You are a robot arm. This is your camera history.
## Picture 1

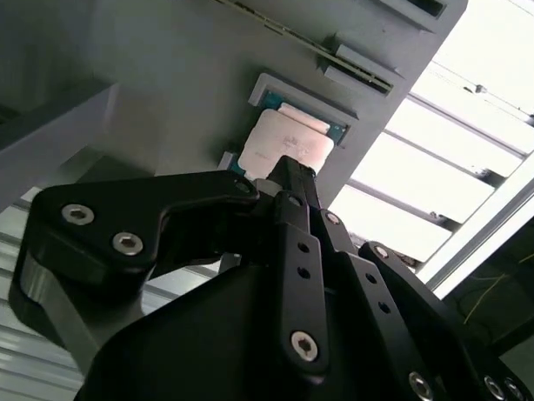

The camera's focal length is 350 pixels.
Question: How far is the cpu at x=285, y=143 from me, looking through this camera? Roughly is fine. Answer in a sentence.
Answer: It's about 7 inches away.

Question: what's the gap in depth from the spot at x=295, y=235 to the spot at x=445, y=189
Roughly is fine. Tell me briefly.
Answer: 5 inches farther.

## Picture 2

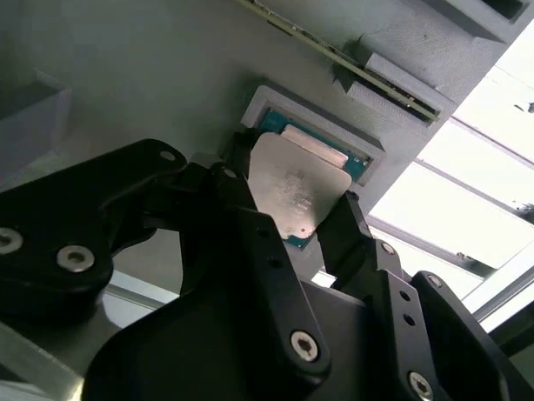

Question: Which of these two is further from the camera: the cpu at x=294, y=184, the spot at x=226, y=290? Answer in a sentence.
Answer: The cpu at x=294, y=184, it's more distant.

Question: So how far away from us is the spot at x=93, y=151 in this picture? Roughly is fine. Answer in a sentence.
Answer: It's 6 inches away.

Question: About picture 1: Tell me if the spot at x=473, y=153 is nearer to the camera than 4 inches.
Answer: No.

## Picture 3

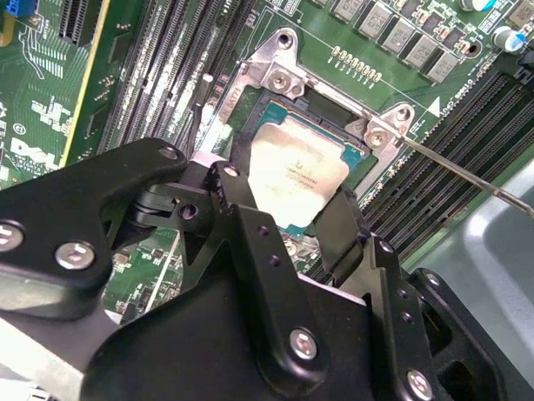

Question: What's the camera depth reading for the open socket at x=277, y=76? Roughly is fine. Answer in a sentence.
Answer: The camera is 5 inches from the open socket at x=277, y=76.

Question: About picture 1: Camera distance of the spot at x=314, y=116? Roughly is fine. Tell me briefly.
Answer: Looks like 7 inches.

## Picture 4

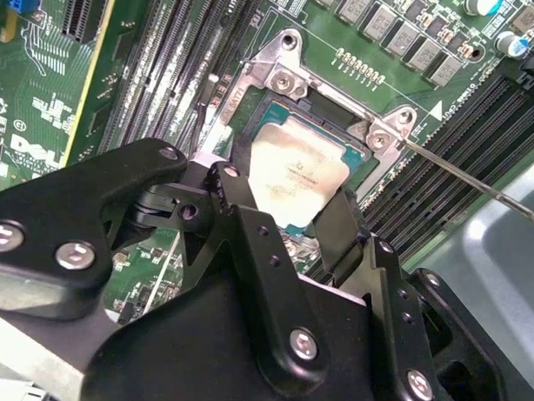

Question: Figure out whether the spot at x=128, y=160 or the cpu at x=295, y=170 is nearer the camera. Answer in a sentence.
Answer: It's the spot at x=128, y=160.

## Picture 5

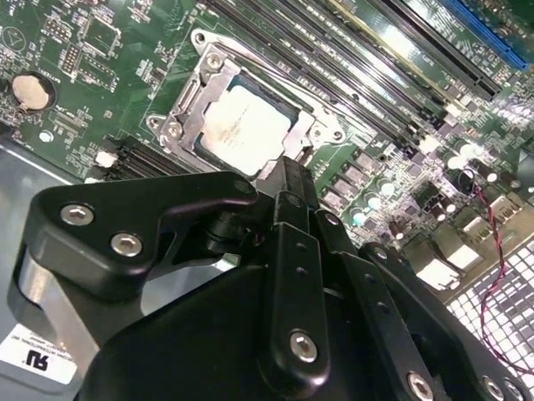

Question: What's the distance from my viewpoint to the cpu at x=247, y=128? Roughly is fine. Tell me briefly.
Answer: Maybe 8 inches.

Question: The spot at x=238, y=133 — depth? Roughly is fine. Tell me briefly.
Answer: Around 8 inches.

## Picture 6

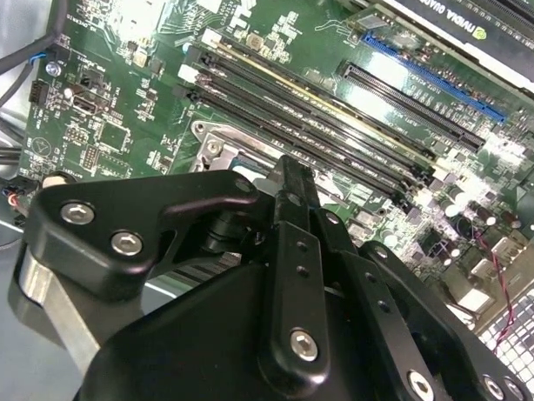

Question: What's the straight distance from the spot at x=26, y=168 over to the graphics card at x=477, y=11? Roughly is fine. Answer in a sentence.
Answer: I get 10 inches.

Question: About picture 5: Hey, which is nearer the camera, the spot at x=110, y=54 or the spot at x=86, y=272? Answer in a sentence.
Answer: The spot at x=86, y=272 is the nearer one.

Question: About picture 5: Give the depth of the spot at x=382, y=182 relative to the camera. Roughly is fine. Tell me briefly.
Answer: Depth: 9 inches.

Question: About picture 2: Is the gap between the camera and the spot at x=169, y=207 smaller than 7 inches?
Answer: Yes.

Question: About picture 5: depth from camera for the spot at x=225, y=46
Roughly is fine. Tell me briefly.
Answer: 7 inches, roughly.

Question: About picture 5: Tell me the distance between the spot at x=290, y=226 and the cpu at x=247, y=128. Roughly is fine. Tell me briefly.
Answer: Close to 4 inches.

